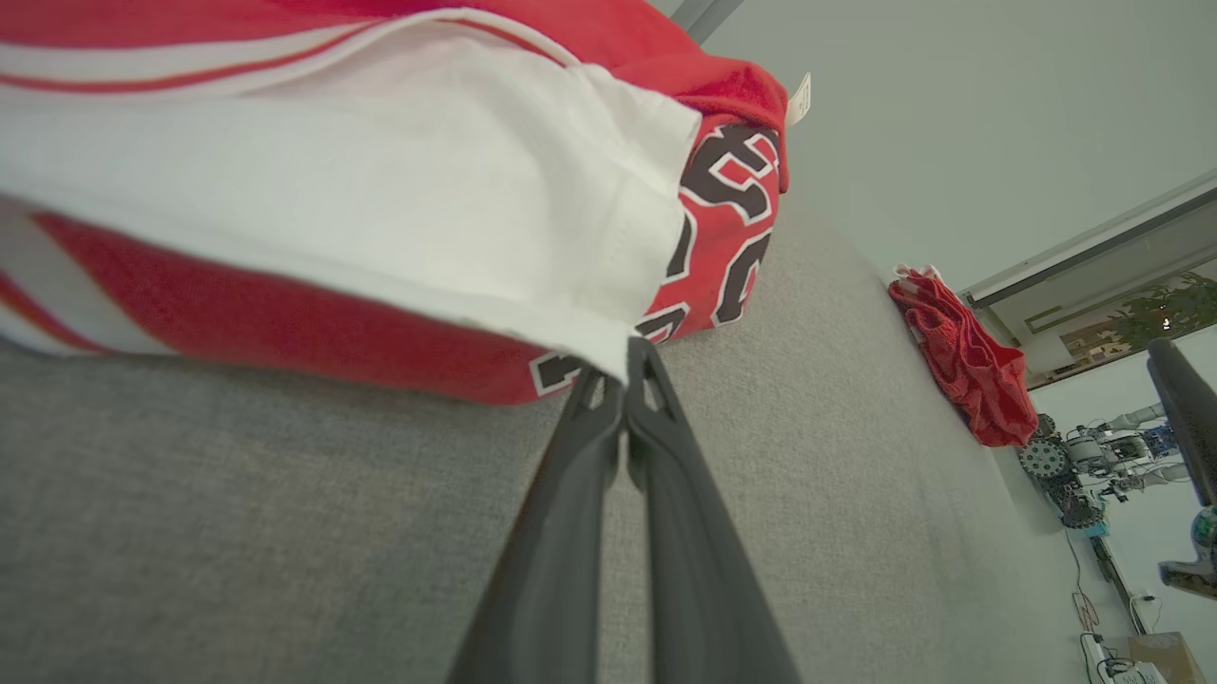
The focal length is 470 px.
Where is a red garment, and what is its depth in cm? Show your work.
Location: (977, 367)
Endpoints: (911, 270), (1029, 437)
Size in the image = sqrt((1029 - 911)**2 + (437 - 270)**2) = 204 px
Real size ~ 18.8 cm
Distance = focal length * real size / size in the image = 470 * 18.8 / 204 = 43.3 cm
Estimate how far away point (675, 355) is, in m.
0.17
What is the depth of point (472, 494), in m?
0.11
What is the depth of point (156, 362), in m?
0.08
